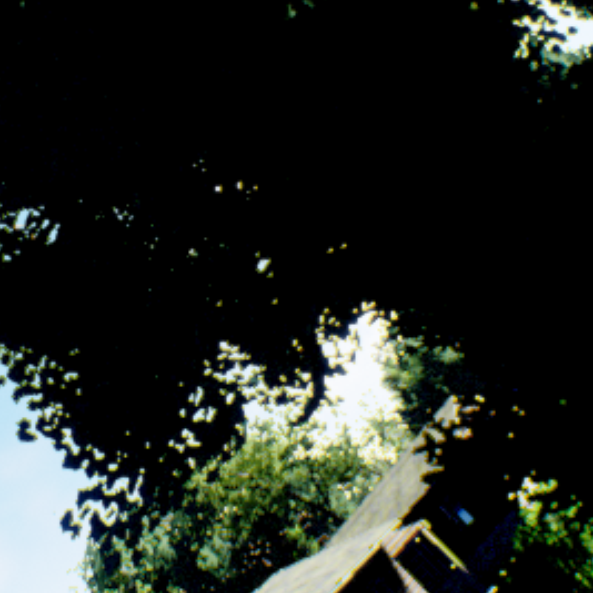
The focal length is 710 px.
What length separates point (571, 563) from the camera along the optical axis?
1737cm

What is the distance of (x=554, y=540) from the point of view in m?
18.2

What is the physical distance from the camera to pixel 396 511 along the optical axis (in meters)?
42.7

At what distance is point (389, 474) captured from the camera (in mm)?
47689

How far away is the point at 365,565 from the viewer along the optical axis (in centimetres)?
3250

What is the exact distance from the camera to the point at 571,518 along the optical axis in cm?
1398

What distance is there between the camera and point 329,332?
65.1ft
